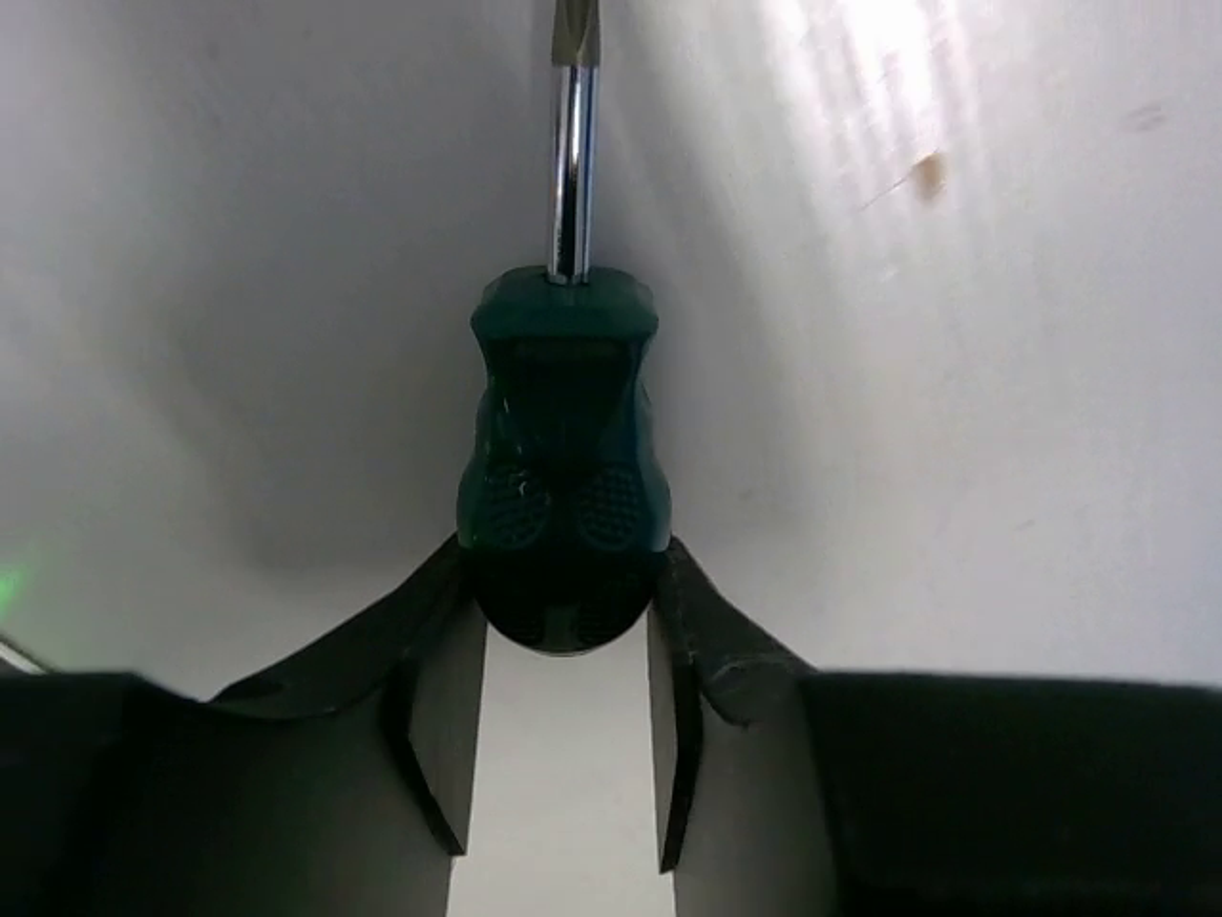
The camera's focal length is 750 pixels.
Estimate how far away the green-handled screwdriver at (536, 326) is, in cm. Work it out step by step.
Real size ≈ 2.6 cm
Edge pixels: (472, 326), (655, 326)
Size in pixels = 655 − 472 = 183 px
Distance = focal length × real size / size in pixels = 750 × 2.6 / 183 = 10.7 cm
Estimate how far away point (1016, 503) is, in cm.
14.6
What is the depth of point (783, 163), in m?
0.107
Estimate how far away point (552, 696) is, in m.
0.181
